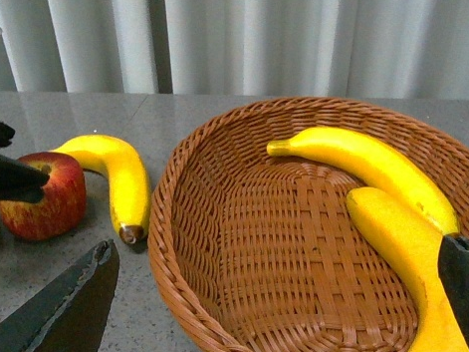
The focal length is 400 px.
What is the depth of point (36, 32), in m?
0.626
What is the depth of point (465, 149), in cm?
33.8
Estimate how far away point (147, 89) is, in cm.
64.7
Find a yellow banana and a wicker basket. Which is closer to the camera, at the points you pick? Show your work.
Yellow banana: pixel (354, 152), depth ≈ 38.1 cm
Wicker basket: pixel (277, 288), depth ≈ 27.5 cm
Comparison: 27.5 < 38.1
Closer to the camera: wicker basket
